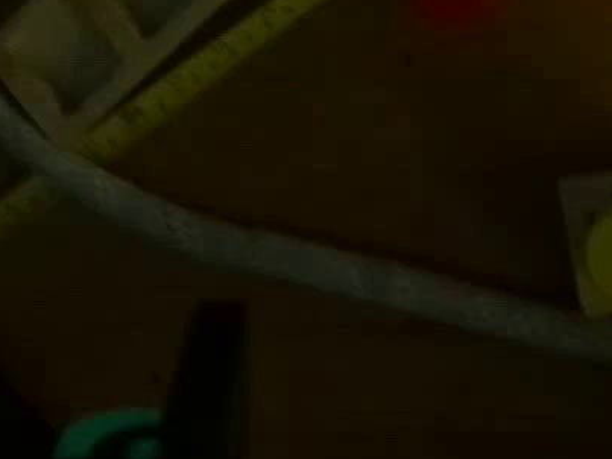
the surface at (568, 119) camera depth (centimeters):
42.1
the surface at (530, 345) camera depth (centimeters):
45.0
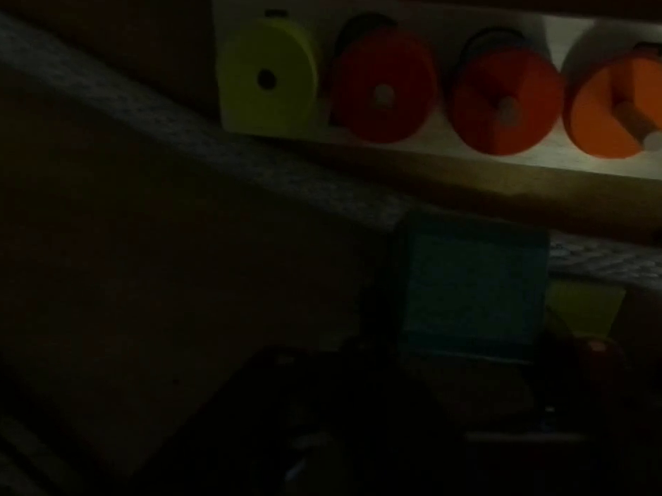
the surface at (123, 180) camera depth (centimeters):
24.6
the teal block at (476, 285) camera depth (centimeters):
13.9
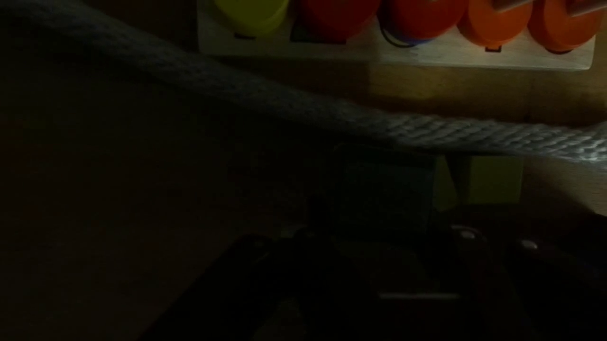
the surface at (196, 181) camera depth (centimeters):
18.9
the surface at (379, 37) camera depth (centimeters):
17.9
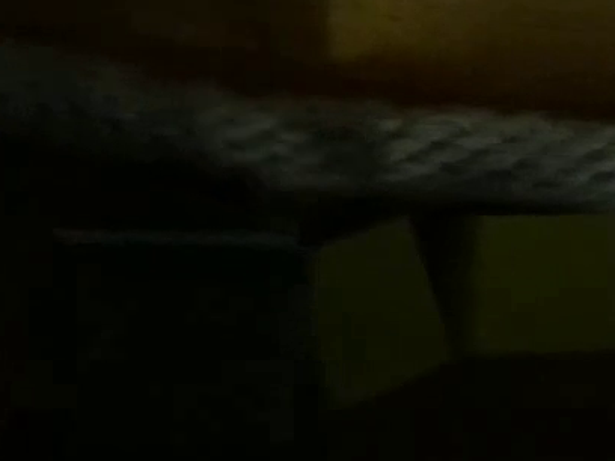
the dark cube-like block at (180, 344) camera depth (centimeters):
17.3
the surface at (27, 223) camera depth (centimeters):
21.1
